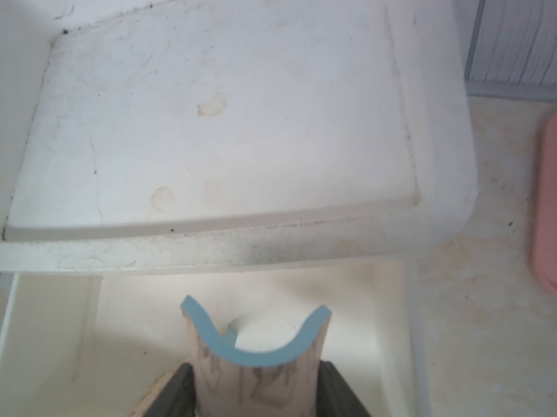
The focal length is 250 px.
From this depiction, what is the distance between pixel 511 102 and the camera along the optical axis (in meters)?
0.38

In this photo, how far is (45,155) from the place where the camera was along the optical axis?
0.495 feet

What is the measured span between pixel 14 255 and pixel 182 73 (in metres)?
0.14

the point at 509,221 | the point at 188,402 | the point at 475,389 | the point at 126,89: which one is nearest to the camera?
the point at 188,402

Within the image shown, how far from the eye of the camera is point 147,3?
0.17m

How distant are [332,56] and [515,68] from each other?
0.38 metres

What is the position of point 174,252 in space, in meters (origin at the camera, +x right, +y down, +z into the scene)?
(-0.049, 0.020, 0.114)

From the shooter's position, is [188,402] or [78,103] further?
[78,103]

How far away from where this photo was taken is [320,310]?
7.5 cm

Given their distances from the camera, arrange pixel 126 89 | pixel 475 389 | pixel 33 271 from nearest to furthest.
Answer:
pixel 33 271 → pixel 126 89 → pixel 475 389

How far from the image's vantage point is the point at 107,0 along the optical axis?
16.8 centimetres

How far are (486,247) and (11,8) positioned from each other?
0.48m

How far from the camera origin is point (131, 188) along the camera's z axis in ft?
0.44

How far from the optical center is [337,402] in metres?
0.07

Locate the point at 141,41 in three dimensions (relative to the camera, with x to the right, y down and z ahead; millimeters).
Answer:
(-91, -102, 164)

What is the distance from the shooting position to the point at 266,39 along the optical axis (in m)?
0.15

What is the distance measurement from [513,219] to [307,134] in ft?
1.11

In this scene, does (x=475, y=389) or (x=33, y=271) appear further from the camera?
(x=475, y=389)

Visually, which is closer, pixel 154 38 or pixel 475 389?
pixel 154 38

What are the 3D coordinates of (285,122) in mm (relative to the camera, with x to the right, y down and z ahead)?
(3, -40, 132)

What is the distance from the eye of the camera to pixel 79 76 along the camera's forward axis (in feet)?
0.54

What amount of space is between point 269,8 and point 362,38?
5.8cm

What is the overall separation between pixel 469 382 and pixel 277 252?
0.32 meters
